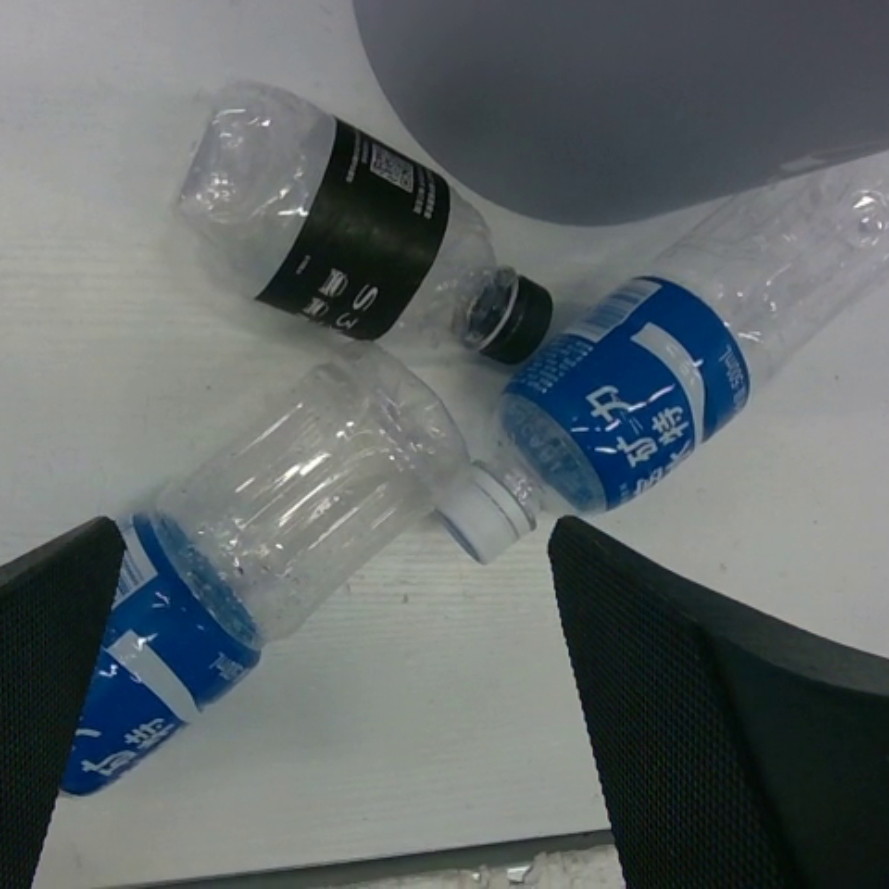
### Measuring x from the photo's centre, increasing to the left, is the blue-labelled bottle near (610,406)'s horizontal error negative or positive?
negative

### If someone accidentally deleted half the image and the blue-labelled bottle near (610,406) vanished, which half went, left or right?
right

